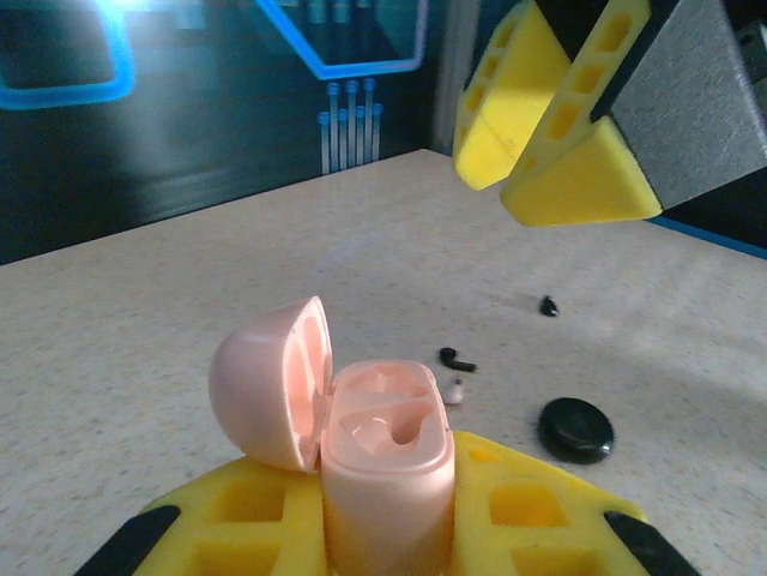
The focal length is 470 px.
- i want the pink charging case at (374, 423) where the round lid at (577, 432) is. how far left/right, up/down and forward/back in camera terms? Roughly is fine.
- right 5 inches, down 3 inches, forward 9 inches
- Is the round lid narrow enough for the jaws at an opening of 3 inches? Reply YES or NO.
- YES
